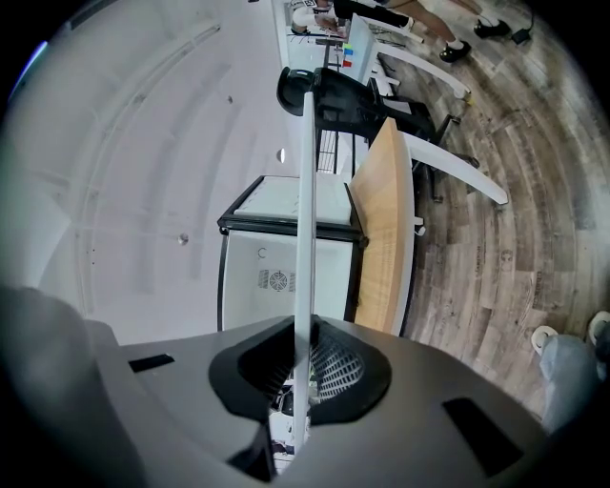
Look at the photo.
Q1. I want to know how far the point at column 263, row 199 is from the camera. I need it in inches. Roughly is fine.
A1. That's 20 in.

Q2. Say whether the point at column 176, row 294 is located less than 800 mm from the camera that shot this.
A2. Nope

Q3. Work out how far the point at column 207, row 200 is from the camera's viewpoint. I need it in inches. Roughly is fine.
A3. The camera is 113 in from the point at column 207, row 200.

